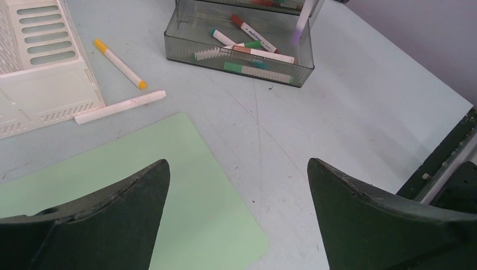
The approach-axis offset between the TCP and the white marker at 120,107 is 16 cm.
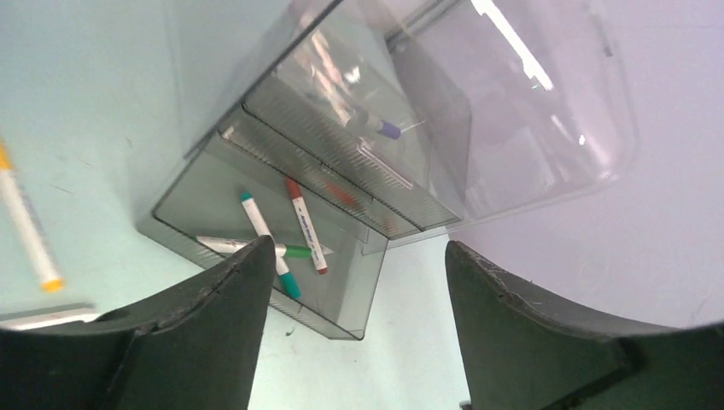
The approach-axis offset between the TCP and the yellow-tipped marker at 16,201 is 9 cm.
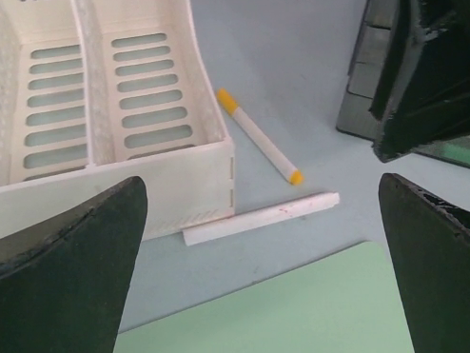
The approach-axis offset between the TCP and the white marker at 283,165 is 11 cm.
